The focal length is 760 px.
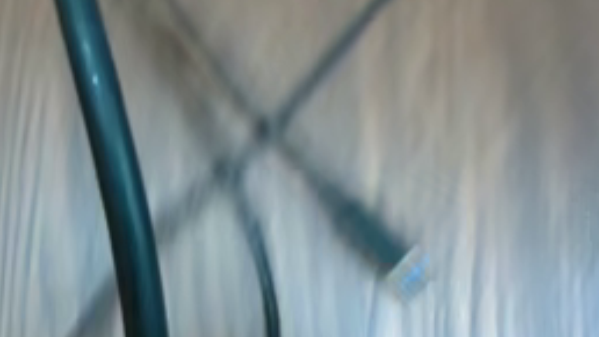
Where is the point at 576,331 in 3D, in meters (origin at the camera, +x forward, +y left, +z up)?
(0.286, -0.095, -0.057)

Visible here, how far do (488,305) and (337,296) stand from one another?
5.3 centimetres

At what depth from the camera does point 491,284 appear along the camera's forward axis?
0.287 metres

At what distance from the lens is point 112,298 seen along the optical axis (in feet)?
0.885

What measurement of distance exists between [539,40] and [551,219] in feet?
0.232

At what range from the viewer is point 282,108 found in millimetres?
295

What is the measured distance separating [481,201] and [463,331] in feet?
0.158

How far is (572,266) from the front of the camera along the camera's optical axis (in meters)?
0.292

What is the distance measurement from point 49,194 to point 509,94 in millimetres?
180

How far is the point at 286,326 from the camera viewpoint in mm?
275

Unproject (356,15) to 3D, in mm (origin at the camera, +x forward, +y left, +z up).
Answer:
(307, -21, 61)

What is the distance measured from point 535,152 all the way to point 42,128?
0.187 meters

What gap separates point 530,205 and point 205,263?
0.121 m

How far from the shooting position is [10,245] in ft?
0.888

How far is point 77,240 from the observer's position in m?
0.274

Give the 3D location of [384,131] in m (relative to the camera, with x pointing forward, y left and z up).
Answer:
(0.297, -0.031, 0.014)

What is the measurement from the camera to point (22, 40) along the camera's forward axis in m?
0.290

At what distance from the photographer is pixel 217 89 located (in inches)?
11.56
